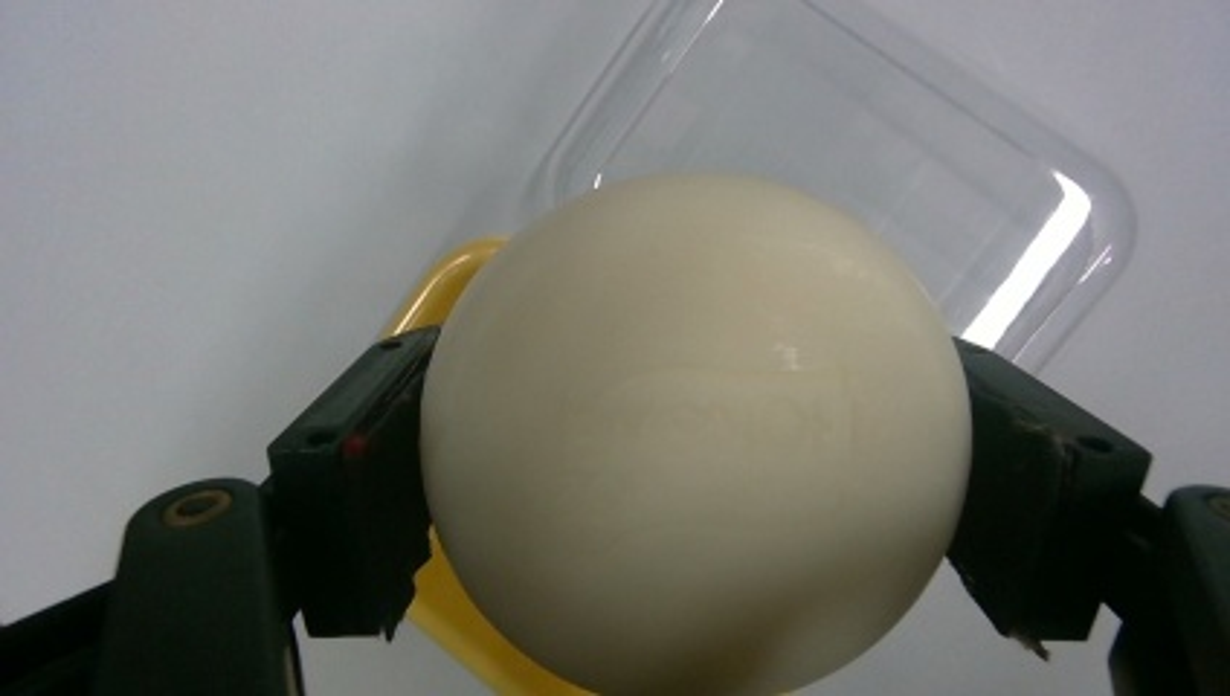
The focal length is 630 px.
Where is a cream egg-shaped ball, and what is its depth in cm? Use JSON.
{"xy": [697, 410], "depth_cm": 6.7}
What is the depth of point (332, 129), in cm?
19.4
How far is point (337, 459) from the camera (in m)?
0.067
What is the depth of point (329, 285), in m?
0.197
